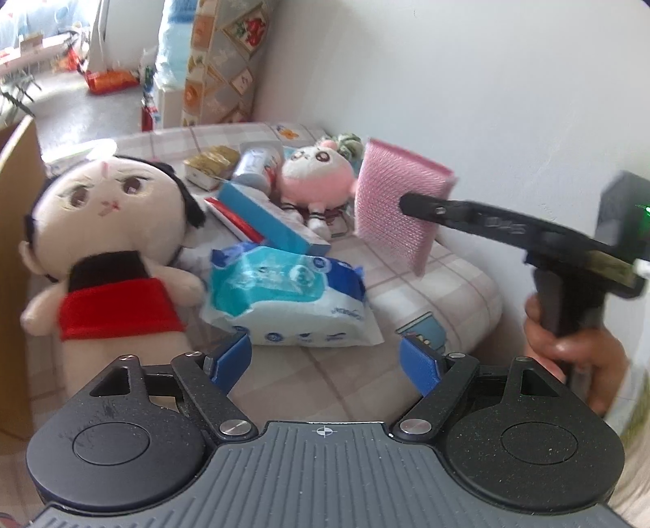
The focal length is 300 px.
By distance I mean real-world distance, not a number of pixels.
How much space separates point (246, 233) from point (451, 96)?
0.319m

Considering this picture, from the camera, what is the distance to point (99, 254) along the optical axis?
6.13 inches

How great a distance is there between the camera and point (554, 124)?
241 mm

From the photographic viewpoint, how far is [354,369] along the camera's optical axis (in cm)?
22.8

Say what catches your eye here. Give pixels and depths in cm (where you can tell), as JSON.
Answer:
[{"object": "blue box", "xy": [272, 221], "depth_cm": 24.6}, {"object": "white bottle", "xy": [258, 169], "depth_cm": 32.6}, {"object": "small pink plush", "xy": [317, 179], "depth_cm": 32.4}, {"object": "cardboard box", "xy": [16, 228]}, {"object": "gold packet", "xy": [209, 171], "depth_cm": 33.8}, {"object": "sponge", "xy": [386, 193]}]

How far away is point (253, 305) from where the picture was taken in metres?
0.200

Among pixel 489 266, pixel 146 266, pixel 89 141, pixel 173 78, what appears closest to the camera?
pixel 146 266

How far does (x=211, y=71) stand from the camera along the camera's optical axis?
22.83 inches

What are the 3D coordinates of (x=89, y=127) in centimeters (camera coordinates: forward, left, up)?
(109.8, 123.3, 73.5)

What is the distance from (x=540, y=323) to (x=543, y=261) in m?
0.055

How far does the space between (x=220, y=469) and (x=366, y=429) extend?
0.033 meters

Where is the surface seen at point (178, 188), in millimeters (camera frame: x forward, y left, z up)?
(229, 125, 67)

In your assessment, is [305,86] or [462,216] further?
[305,86]

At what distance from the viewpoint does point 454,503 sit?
1.47 inches

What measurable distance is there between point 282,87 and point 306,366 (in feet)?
2.194

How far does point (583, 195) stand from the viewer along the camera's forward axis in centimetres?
23.7

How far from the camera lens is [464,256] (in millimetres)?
390

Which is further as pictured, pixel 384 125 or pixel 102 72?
pixel 102 72
